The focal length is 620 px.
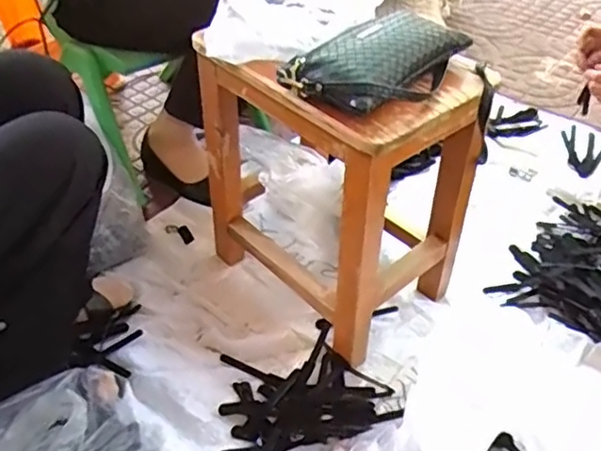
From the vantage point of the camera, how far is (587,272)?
0.915 meters

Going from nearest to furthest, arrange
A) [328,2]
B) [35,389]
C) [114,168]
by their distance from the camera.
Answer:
[35,389], [328,2], [114,168]

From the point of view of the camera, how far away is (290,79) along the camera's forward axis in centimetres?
64.1

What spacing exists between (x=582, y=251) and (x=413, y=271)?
0.296 metres

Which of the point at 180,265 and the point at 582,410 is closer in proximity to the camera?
the point at 582,410

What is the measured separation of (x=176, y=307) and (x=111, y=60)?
1.290 ft

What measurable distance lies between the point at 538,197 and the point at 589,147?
17.3cm

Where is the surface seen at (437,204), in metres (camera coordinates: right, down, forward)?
(0.186, -0.029, 0.843)

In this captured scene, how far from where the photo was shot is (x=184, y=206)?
108.7cm

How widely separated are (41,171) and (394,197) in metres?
0.672

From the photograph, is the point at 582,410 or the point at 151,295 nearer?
the point at 582,410

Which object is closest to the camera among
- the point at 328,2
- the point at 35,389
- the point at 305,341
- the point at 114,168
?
the point at 35,389

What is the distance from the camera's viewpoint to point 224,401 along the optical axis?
0.810m

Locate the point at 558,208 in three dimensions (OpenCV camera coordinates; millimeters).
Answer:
(447, -30, 1075)

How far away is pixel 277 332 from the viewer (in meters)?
0.894

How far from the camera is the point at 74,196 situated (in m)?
0.584

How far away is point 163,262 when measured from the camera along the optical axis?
100.0 cm

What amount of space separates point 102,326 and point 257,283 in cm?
23.8

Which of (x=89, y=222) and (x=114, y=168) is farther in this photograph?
(x=114, y=168)

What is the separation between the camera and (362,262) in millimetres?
721

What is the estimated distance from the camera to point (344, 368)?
844 millimetres

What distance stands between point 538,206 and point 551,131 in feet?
0.762

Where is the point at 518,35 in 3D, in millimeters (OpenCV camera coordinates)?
(554, -482, 1573)
